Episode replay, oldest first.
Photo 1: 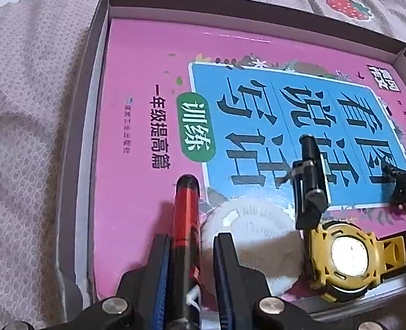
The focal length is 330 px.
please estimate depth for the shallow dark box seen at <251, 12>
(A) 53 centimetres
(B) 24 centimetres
B
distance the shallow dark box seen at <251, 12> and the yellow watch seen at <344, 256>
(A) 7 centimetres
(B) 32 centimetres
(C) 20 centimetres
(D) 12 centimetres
C
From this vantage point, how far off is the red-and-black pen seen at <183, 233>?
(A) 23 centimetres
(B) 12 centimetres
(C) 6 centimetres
B
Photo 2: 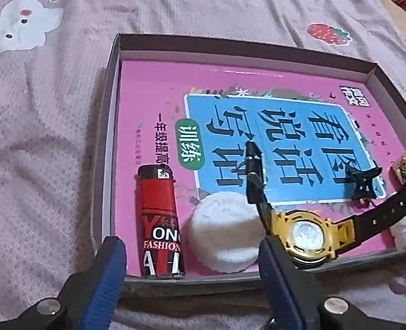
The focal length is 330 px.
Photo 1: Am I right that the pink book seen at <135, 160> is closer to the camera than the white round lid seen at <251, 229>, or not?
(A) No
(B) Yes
A
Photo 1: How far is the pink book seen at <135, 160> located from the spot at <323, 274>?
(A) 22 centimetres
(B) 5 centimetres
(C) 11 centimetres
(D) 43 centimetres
C
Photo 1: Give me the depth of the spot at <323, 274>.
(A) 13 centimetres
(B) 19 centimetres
A
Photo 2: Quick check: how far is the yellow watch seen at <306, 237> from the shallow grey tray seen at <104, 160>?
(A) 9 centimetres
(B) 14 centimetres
B
